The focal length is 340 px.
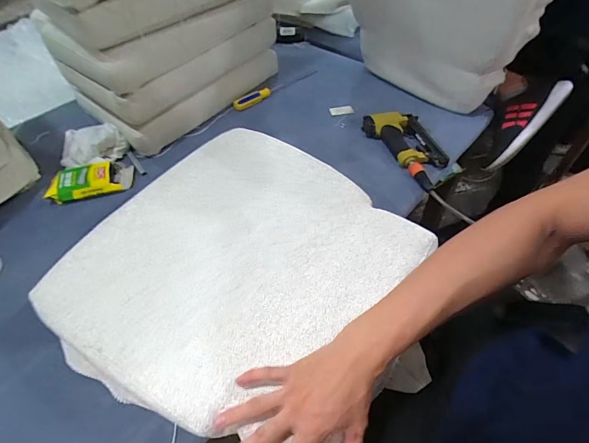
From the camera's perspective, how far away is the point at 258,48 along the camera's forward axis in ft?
3.337

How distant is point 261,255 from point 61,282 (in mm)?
307

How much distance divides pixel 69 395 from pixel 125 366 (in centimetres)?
14.6

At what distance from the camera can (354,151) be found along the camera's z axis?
0.825 metres

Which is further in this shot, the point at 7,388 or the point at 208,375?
the point at 7,388

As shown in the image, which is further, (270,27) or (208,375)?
(270,27)

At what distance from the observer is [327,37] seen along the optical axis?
125.6 cm

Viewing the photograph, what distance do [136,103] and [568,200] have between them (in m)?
0.767

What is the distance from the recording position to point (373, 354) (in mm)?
361

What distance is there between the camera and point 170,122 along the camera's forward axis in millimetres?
896

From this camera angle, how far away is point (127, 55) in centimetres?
72.7

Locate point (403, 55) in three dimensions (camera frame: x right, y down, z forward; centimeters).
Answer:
(28.5, -43.3, 89.4)

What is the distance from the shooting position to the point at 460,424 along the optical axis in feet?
1.261

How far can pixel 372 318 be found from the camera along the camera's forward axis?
0.379 metres

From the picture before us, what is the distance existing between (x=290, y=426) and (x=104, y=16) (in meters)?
0.756

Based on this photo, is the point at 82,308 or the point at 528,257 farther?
the point at 82,308

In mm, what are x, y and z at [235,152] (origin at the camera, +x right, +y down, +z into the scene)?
(-118, -137, 682)

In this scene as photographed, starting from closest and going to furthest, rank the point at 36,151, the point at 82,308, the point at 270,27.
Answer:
the point at 82,308
the point at 36,151
the point at 270,27

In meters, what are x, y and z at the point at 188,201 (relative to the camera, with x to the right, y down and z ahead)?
(-0.188, -0.035, 0.606)

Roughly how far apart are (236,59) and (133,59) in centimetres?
30.1

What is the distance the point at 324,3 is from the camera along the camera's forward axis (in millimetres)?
1253

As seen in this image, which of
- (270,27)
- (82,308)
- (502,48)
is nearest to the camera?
(82,308)

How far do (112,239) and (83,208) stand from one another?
0.256 m
